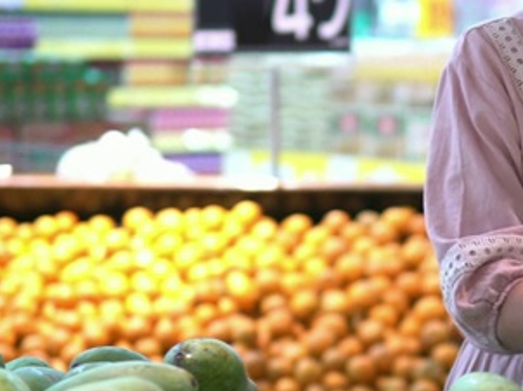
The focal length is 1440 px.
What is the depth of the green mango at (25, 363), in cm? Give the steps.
Endpoints: (4, 366), (49, 364)
True size ~ 5.7 cm
Apparent size = sqrt((49 - 4)**2 + (366 - 364)**2) = 45 px
Distance = focal length * true size / apparent size = 1440 * 5.7 / 45 = 182.4 cm
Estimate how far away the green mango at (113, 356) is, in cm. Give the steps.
Endpoints: (68, 367), (148, 359)
True size ~ 9.9 cm
Apparent size = sqrt((148 - 68)**2 + (367 - 359)**2) = 80 px
Distance = focal length * true size / apparent size = 1440 * 9.9 / 80 = 178.2 cm
